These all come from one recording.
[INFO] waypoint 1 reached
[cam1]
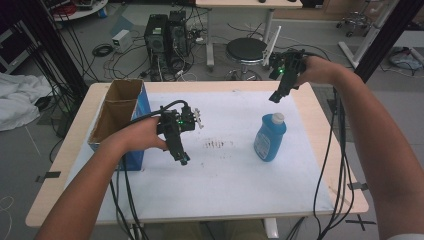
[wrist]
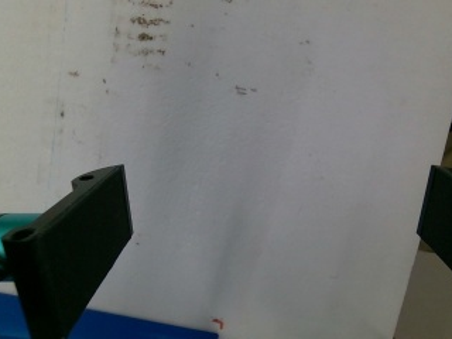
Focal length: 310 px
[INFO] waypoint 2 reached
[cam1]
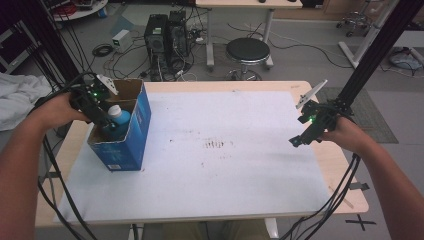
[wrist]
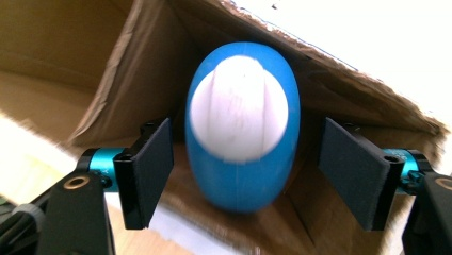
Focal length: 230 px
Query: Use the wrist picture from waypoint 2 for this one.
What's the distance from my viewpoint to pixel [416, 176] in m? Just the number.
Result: 0.069
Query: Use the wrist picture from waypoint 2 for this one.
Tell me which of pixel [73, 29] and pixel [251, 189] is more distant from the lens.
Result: pixel [73, 29]
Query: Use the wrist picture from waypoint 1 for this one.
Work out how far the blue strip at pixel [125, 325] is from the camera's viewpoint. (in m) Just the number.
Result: 0.250
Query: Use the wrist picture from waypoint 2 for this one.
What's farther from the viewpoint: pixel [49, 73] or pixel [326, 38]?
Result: pixel [326, 38]
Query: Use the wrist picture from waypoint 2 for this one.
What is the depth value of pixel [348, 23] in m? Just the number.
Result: 0.253
